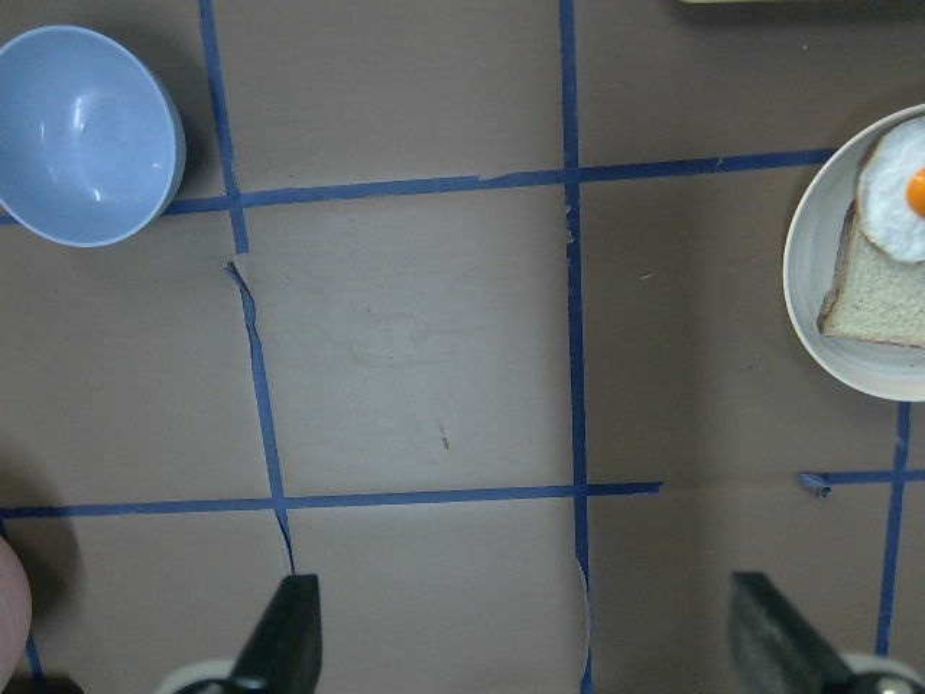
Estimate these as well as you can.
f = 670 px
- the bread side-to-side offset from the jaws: 0.26 m to the right
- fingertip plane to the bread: 0.30 m
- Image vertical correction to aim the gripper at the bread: up
